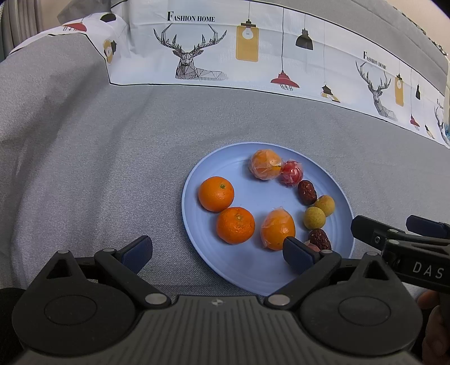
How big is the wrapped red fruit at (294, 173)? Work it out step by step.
Real size ≈ 2.9 cm
Opposite edges: (281, 170), (303, 176)
Size in the image = √((303 - 281)² + (176 - 170)²) = 23 px
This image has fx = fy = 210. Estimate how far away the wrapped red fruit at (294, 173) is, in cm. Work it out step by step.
Depth = focal length × real size / size in the image = 210 × 2.9 / 23 = 26.5 cm
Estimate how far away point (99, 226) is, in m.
0.201
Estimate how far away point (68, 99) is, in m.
0.248
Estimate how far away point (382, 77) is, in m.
0.499
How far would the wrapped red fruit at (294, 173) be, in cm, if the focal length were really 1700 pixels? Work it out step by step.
Depth = focal length × real size / size in the image = 1700 × 2.9 / 23 = 214.3 cm
